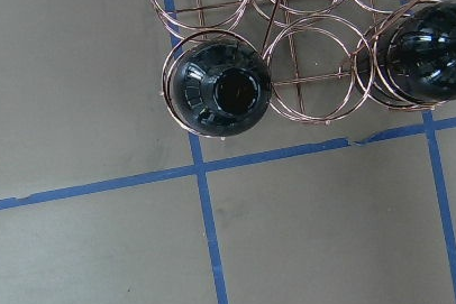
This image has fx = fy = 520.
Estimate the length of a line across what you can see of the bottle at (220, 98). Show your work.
Physical span ≈ 6.9 cm
Edges: (220, 40), (220, 136)
Apparent span = 136 - 40 = 96 px
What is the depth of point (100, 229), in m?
0.532
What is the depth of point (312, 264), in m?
0.530
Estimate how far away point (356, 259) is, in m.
0.530
